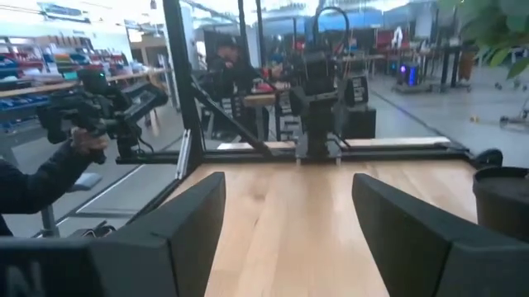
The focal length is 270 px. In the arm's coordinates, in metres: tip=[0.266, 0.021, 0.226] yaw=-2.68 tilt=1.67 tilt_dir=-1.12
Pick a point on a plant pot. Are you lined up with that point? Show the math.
Plant pot: at (502, 198)
Where the gripper would land if lowered vertically: below the image
Error right in the image ≈ 0.285 m
Error up in the image ≈ 0.211 m
Image right, in the arm's axes = (cos(yaw), sin(yaw)) = (cos(-2.68), sin(-2.68)) = (-0.895, -0.445)
Image up, in the arm's axes = (-sin(yaw), cos(yaw)) = (0.445, -0.895)
Move = error right × image right + error up × image up = 0.285 × (-0.895, -0.445) + 0.211 × (0.445, -0.895) = (-0.161, -0.316) m
Target = tip + move = (0.266, 0.021) + (-0.161, -0.316) = (0.105, -0.295) m
Length of the move = √((-0.161)² + (-0.316)²) = 0.355 m
Lined up (within 0.02 m)? 0.355 ≥ 0.02, so no
